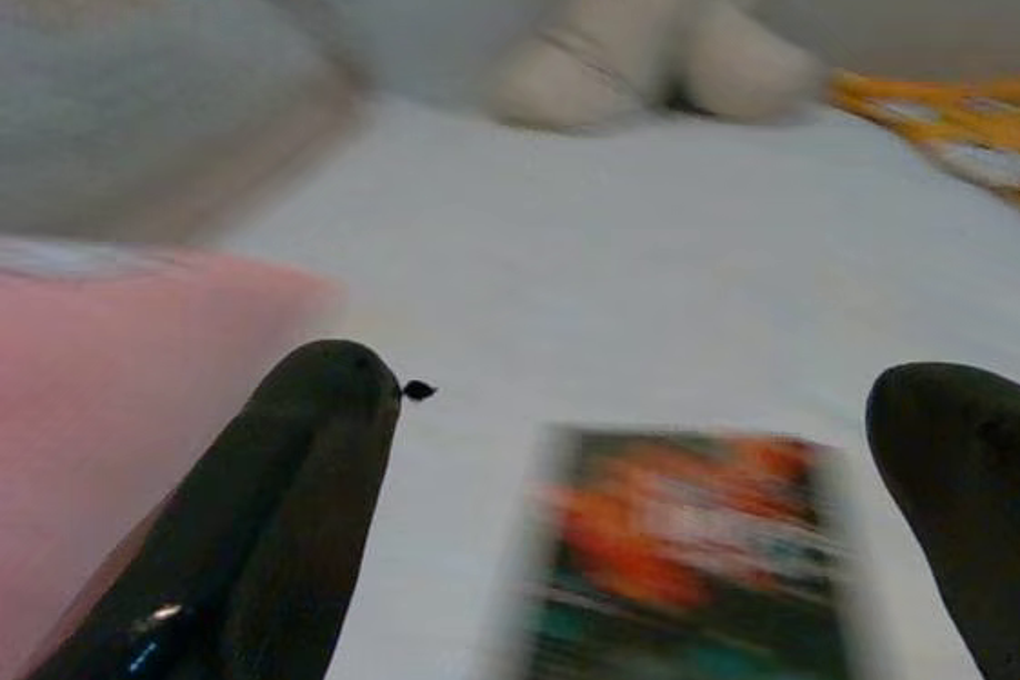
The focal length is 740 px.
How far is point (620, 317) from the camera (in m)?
0.570
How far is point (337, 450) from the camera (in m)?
0.079
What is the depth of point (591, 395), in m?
0.469
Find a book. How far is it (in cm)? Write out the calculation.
Pixel: (688, 633)
Edges: (533, 598), (837, 598)
Size in pixels = 837 - 533 = 304 px
Real size: about 13.2 cm
Distance from the camera = focal length * real size / size in pixels = 740 * 13.2 / 304 = 32.1 cm
